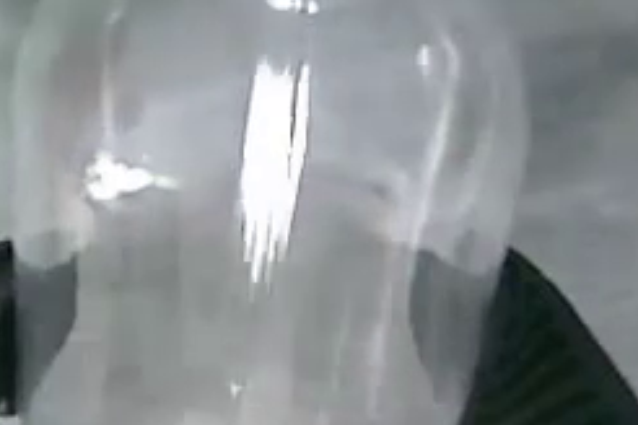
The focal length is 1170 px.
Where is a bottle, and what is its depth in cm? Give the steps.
Pixel: (271, 107)
Opposite edges: (16, 186), (517, 186)
Span in pixels = 517 − 16 = 501 px
Physical span ≈ 5.2 cm
Distance from the camera = focal length × physical span ÷ span in pixels = 1170 × 5.2 ÷ 501 = 12.1 cm
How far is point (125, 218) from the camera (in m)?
0.117
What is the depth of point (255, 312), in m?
0.120
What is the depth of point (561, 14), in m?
0.119
